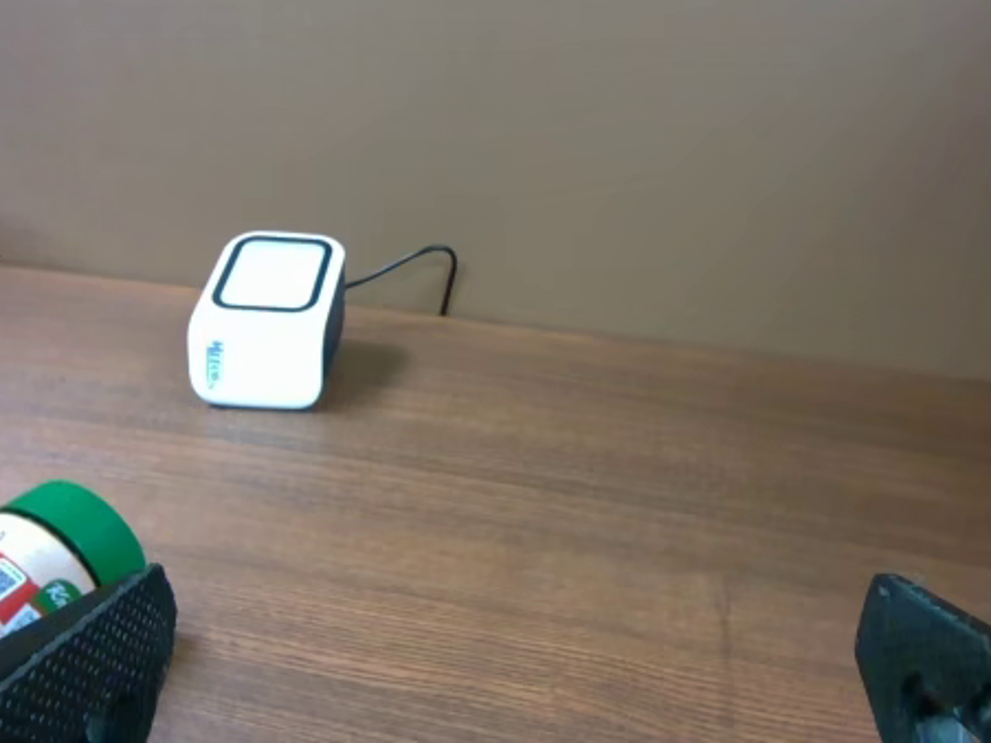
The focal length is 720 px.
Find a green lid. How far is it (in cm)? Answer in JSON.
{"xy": [62, 504], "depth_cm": 28.7}
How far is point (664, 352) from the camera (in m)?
0.614
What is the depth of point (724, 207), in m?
0.575
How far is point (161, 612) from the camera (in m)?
0.093
